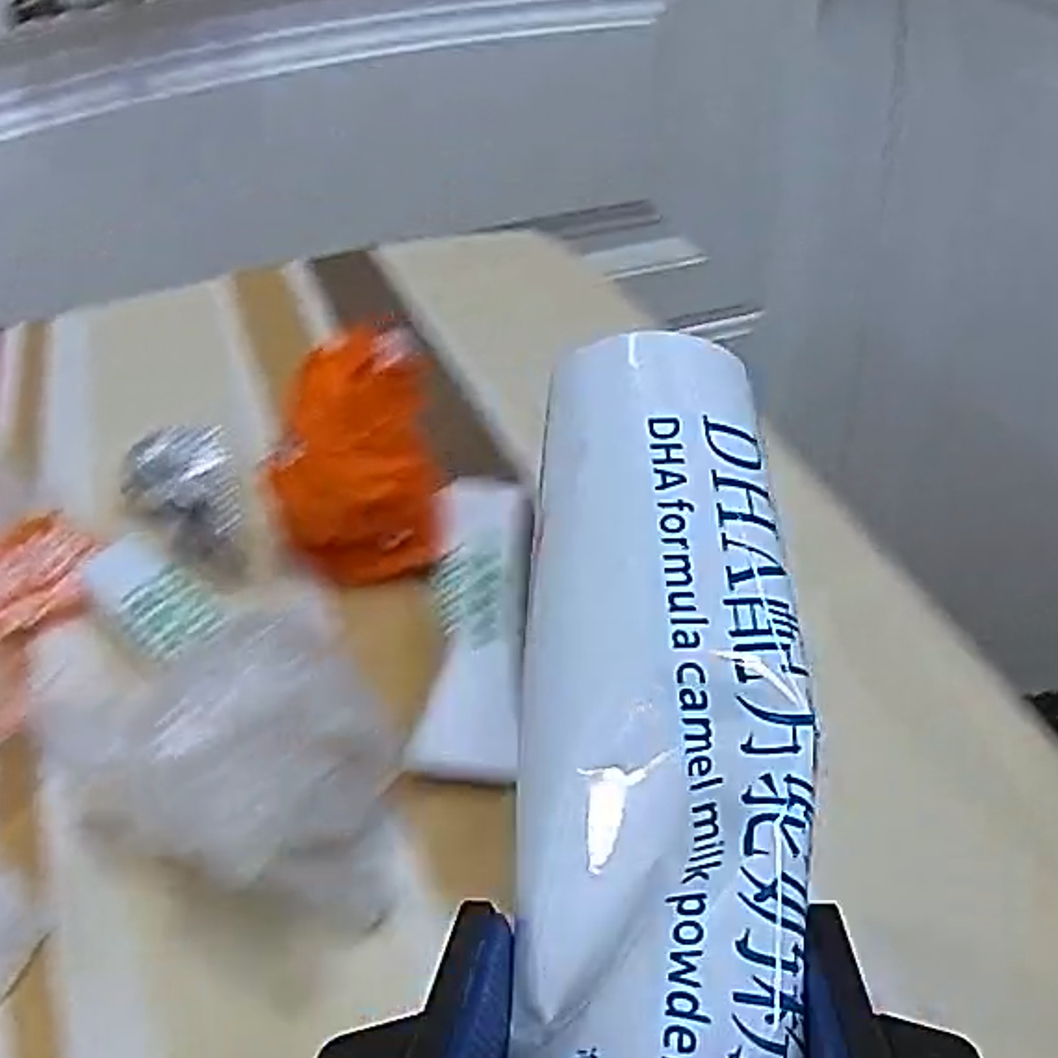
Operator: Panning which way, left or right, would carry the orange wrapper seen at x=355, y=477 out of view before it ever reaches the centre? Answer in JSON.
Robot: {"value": "right"}
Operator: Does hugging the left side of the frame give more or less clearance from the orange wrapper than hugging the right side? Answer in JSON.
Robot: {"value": "less"}
